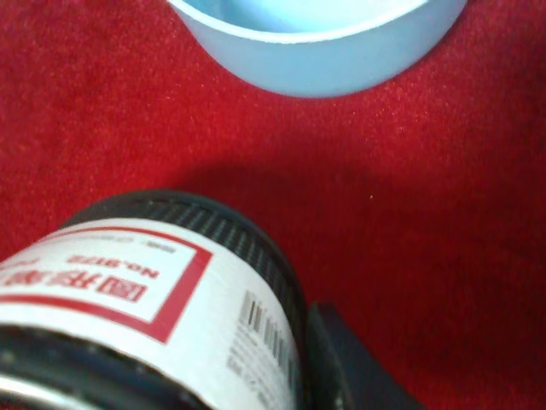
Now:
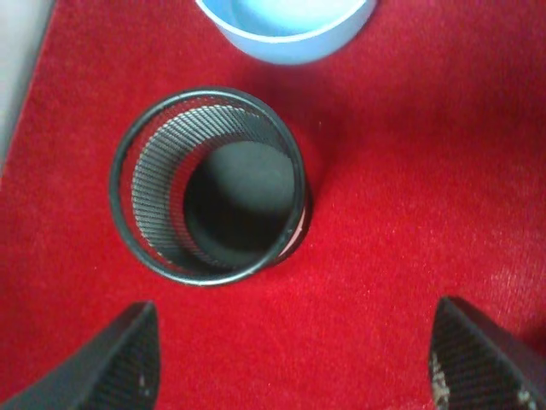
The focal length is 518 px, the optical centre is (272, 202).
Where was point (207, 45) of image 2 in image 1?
[183, 71]
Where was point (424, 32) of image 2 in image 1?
out of view
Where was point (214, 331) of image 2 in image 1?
out of view
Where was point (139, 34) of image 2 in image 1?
[76, 56]
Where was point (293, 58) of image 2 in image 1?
[325, 82]
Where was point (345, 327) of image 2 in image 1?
out of view
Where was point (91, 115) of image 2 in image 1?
out of view
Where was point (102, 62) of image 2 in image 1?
[17, 100]
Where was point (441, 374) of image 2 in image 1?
on the gripper
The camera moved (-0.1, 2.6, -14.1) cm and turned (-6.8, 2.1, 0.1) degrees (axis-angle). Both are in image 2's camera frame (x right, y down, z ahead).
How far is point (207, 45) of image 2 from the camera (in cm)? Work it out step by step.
Match in image 1: (183, 71)
Lens distortion: small
Corrected for the turn = (183, 71) rotated by (6.8, -2.1, -0.1) degrees = (159, 2)
Shift in x = 159 − 207 = -48 px
Pixels from centre = 159 − 272 = -113 px
Depth = (focal length × move right − pixels from centre × move ahead) ÷ shift = (518 × (-0.1) − (-113) × (-14.1)) ÷ (-48) = (-51.8 − 1593.3) ÷ (-48) = -1645.1 ÷ (-48) = 34.3 cm
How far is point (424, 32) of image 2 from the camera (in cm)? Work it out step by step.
Match in image 1: out of view, so can't triangulate
Depth ≈ 32.1 cm
